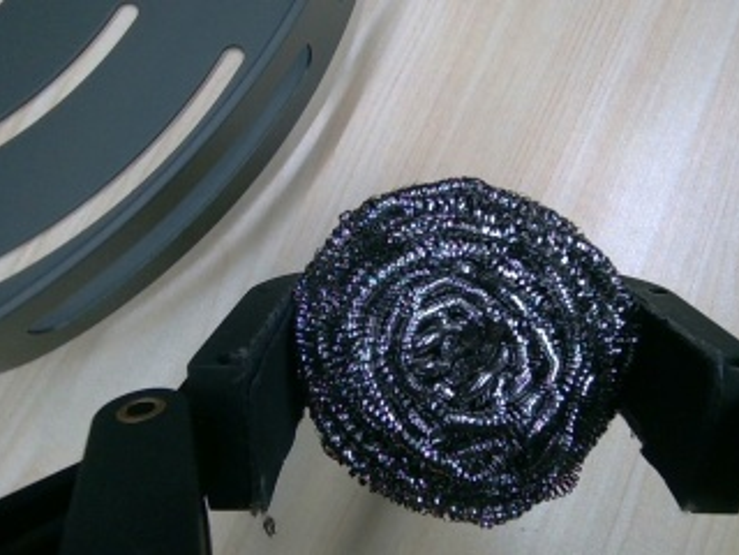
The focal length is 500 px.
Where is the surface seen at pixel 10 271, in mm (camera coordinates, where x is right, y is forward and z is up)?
(-115, 170, 2)

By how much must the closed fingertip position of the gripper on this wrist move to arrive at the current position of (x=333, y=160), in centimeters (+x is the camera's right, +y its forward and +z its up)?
(-3.1, 6.0, 4.7)

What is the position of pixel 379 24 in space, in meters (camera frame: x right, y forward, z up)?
(0.004, 0.178, 0.090)

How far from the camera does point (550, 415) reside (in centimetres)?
7.8

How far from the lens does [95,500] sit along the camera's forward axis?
5.4 centimetres

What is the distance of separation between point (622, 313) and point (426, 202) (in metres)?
0.04

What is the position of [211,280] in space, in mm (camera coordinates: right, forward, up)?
(-51, 168, -1)

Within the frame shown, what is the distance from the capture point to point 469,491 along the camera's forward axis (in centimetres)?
7.8

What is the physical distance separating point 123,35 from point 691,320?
19.4 centimetres

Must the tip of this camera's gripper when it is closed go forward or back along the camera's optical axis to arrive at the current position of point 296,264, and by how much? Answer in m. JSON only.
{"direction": "forward", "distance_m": 0.055}

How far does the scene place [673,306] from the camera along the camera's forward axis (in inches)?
3.21

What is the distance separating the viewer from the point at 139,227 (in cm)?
13.6

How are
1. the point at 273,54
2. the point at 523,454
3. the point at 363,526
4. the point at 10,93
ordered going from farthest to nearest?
the point at 10,93, the point at 363,526, the point at 273,54, the point at 523,454

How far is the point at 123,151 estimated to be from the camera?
0.17 m

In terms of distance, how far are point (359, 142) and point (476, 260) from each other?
10.6cm

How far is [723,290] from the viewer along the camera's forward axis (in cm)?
16.1

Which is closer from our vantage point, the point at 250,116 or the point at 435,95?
the point at 250,116

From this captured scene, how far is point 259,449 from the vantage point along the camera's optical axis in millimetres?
72

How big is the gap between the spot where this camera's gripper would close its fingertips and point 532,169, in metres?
0.08

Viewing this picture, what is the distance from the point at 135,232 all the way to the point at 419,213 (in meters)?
0.09

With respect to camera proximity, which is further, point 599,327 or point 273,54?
point 273,54

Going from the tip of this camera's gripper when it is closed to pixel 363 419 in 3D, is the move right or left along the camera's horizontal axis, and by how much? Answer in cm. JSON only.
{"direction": "left", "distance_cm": 2.0}

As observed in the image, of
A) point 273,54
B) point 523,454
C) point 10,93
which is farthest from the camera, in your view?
point 10,93

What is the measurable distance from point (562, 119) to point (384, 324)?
0.13 metres

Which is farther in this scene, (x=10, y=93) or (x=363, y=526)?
(x=10, y=93)

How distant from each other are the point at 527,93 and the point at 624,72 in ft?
0.12

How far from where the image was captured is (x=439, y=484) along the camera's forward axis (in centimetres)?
7.9
